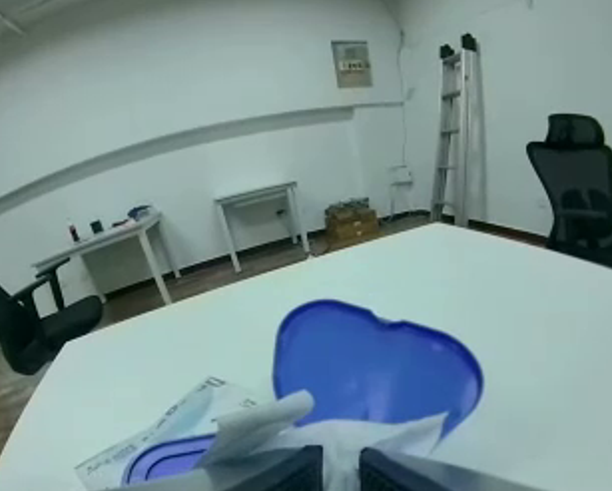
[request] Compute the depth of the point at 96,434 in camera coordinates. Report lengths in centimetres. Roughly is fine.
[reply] That's 17 centimetres.
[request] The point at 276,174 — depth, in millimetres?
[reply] 3277 millimetres or so.
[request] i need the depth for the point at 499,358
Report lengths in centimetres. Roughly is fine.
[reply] The point at 499,358 sits about 16 centimetres away.
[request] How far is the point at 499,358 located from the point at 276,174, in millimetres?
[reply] About 3257 millimetres apart.
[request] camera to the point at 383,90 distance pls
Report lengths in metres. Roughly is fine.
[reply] About 3.33 metres from the camera.
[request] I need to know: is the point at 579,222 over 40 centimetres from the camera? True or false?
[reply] true
